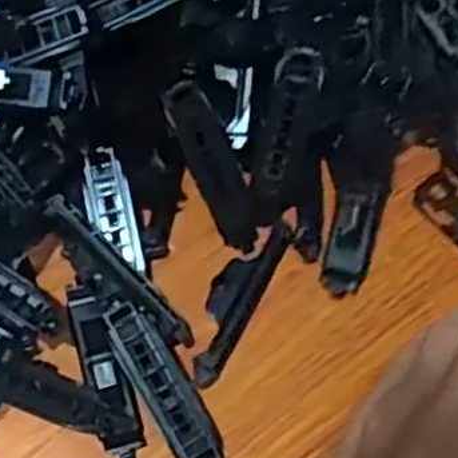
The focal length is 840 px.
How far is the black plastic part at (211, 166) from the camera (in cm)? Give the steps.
Edge pixels: (177, 83), (253, 250)
Actual span ≈ 8.1 cm
Apparent span = √((253 - 177)² + (250 - 83)²) = 183 px
Distance = focal length · actual span / apparent span = 840 · 8.1 / 183 = 37.2 cm
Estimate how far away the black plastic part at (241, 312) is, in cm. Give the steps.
Edge pixels: (282, 220), (196, 383)
Actual span ≈ 8.0 cm
Apparent span = √((282 - 196)² + (383 - 220)²) = 184 px
Distance = focal length · actual span / apparent span = 840 · 8.0 / 184 = 36.5 cm
